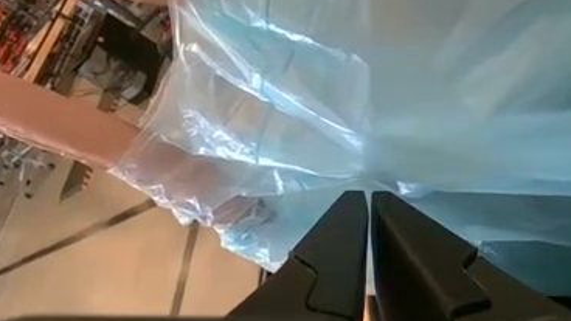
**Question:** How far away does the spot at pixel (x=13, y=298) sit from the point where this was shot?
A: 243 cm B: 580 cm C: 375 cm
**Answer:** C: 375 cm

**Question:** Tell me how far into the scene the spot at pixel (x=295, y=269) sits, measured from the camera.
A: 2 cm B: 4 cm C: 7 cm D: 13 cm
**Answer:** C: 7 cm

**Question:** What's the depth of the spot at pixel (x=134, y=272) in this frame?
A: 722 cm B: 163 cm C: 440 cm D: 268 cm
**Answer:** D: 268 cm

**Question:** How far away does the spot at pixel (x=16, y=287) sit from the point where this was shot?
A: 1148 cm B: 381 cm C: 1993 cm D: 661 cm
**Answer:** B: 381 cm

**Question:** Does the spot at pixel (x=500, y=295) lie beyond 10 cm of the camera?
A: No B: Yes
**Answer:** A: No

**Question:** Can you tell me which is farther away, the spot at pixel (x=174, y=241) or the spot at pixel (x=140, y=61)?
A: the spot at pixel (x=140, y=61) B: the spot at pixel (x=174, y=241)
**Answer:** A: the spot at pixel (x=140, y=61)

